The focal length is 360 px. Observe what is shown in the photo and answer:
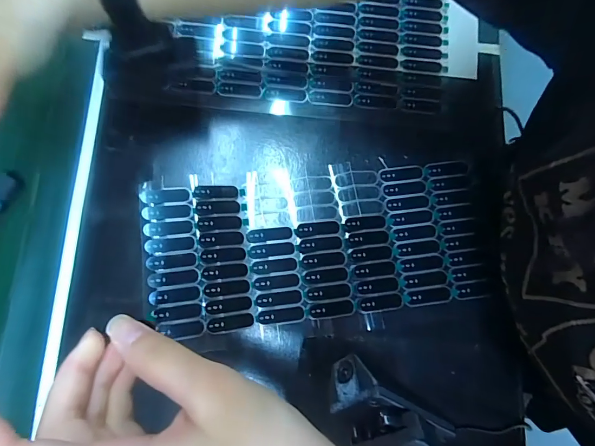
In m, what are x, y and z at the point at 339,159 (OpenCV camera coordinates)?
(0.036, -0.056, 0.327)

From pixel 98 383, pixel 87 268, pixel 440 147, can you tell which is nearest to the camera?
pixel 98 383

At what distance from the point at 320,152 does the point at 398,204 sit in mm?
81

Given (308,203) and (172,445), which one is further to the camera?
(308,203)

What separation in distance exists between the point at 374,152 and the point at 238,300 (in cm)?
17.6

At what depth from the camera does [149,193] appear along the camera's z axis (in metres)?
0.28

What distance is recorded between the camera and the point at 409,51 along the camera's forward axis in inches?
13.93

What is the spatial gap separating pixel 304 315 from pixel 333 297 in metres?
0.03

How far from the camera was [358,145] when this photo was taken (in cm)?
33.3

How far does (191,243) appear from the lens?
0.925 feet

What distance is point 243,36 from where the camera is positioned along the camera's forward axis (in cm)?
33.0

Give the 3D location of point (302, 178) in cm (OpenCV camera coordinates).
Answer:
(0.3, -3.8, 31.7)

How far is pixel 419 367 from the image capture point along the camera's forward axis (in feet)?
0.97

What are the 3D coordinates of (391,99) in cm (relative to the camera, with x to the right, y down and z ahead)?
(8.4, -11.4, 34.4)

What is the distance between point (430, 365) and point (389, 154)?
17.8cm

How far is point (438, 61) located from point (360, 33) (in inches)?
3.02

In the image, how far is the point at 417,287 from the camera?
31.1cm

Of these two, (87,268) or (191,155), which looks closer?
(87,268)

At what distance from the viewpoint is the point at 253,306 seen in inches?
11.30

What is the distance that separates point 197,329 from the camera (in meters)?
0.27

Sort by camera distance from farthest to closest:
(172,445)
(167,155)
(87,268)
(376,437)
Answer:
(167,155) → (87,268) → (376,437) → (172,445)

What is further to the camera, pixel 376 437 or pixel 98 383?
pixel 376 437

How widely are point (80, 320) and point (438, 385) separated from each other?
0.28 metres
